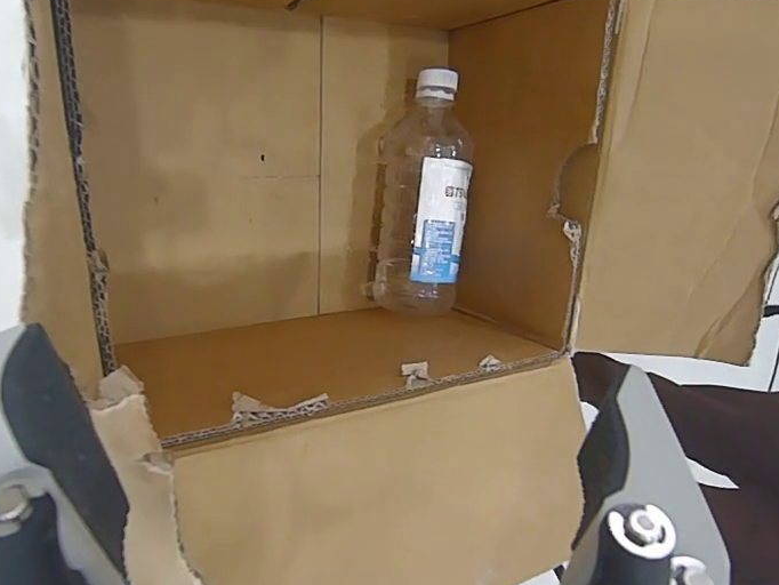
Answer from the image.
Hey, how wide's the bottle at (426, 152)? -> 2.5in
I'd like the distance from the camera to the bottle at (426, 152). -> 15.3in
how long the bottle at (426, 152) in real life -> 7.2in
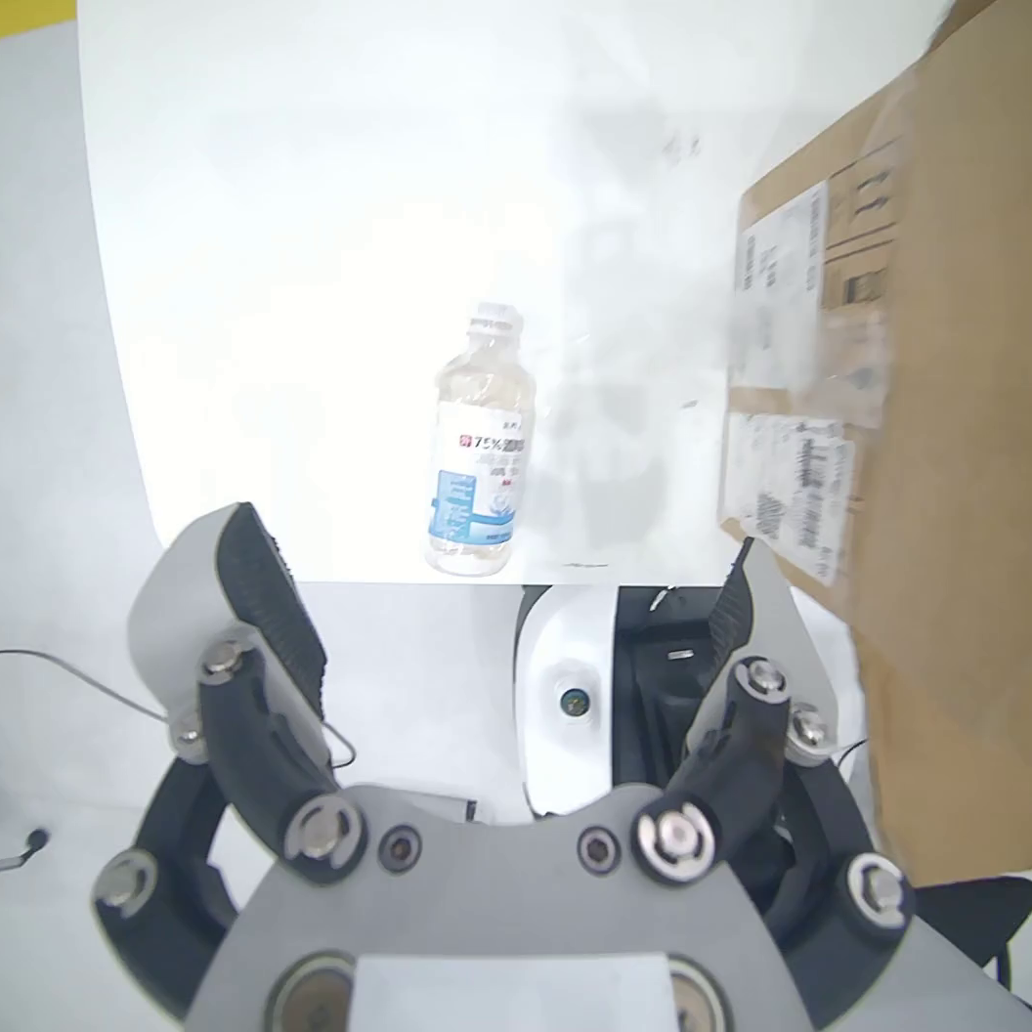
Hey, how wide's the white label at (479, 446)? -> 2.3in
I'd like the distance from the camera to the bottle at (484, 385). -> 11.6in
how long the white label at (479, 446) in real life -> 3.5in
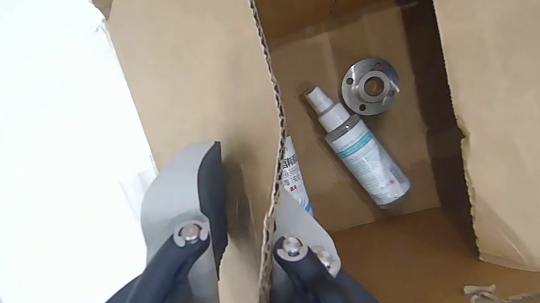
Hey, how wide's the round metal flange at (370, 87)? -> 1.9in
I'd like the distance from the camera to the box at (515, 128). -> 6.6in
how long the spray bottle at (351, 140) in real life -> 5.0in
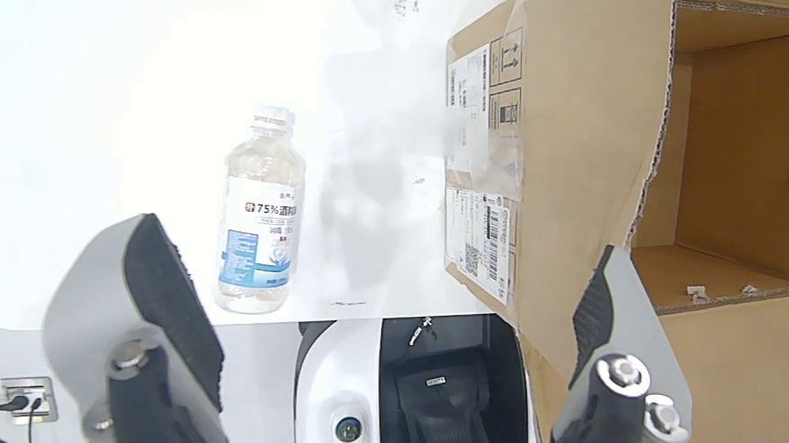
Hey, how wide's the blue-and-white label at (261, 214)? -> 2.3in
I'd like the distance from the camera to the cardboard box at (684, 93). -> 18.8in
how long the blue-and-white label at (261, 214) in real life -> 3.5in
